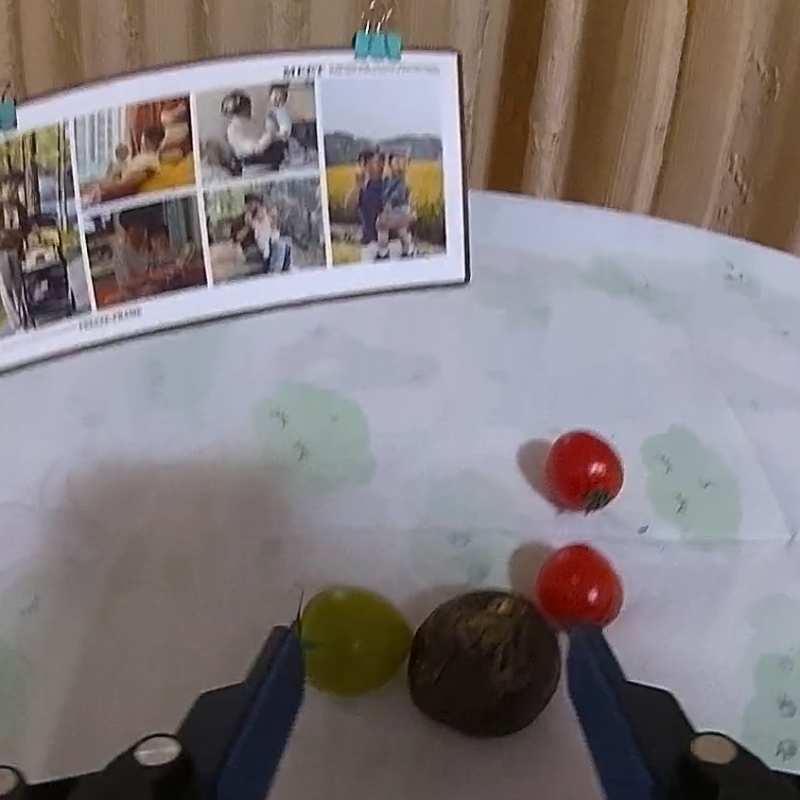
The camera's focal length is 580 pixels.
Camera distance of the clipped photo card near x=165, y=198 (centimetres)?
25 cm
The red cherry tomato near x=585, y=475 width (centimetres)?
3 cm
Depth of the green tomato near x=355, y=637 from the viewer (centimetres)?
14 cm
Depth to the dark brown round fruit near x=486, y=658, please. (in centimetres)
14 cm
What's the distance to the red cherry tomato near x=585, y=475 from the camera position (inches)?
8 in
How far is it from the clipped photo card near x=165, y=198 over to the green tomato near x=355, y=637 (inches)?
10 in
